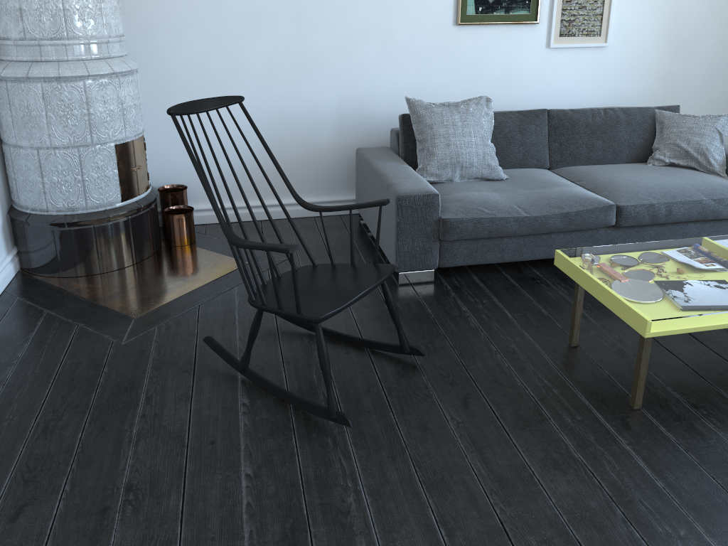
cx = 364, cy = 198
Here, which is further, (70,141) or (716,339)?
(70,141)

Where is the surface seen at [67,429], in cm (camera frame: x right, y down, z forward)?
(-100, 77, 210)

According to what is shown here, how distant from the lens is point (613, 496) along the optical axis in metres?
1.82

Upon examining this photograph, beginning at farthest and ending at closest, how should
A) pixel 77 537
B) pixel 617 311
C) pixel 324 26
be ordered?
1. pixel 324 26
2. pixel 617 311
3. pixel 77 537

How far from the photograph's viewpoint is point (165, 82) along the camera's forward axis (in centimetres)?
371

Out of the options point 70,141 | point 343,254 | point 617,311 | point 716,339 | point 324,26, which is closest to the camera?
point 617,311

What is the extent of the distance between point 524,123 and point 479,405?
210 centimetres

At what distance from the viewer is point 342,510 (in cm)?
177

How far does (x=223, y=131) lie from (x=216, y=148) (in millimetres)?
117

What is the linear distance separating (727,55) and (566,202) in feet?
7.21

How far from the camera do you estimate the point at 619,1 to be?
4.15 m

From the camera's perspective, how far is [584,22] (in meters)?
4.14

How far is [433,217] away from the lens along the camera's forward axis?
120 inches

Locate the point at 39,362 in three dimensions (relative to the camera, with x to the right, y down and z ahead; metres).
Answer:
(-1.29, 0.65, 2.48)

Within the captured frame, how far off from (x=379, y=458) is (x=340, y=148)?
7.84 feet

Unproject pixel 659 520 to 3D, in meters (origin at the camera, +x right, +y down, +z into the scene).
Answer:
(0.82, 0.89, 1.73)

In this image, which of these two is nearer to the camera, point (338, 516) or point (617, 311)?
point (338, 516)

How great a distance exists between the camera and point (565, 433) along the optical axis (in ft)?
6.83

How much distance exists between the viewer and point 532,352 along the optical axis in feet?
8.37

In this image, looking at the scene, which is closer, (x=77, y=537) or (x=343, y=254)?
(x=77, y=537)

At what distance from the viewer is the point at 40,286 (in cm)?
314

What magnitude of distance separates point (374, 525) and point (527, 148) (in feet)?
8.65

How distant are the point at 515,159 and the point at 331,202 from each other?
1.21m
